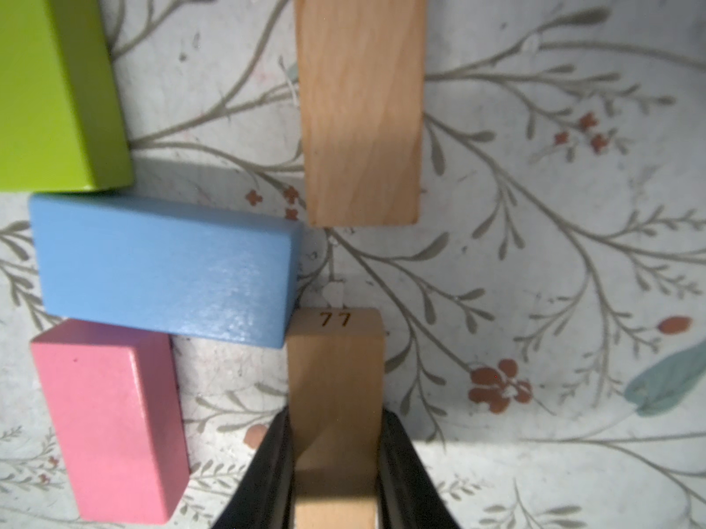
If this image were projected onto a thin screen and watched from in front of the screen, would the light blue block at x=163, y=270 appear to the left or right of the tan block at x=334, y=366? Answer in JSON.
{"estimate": "left"}

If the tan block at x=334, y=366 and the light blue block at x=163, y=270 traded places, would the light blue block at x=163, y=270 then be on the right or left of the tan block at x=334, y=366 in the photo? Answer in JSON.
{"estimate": "right"}

